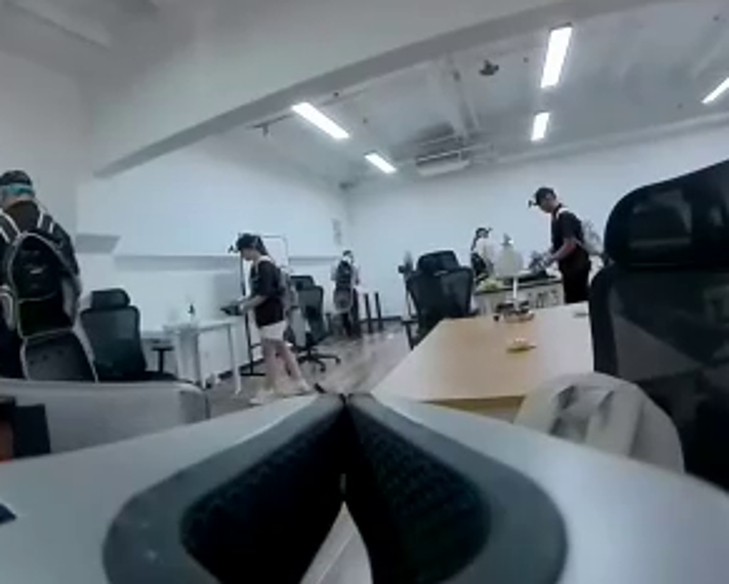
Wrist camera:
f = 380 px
Operator: Checking: how far is point (169, 176) from my camera right now? Round it.
Robot: About 3.5 metres
Operator: Checking: how far is point (630, 294) from my camera right now? Round it.
Robot: About 0.7 metres
Operator: Checking: how far is point (164, 88) from my camera right now? Round it.
Robot: About 2.2 metres
Operator: Checking: how far is point (159, 86) from my camera right now? Round it.
Robot: About 2.3 metres
Operator: Checking: how far is point (589, 63) from my camera right now? Round it.
Robot: About 4.1 metres
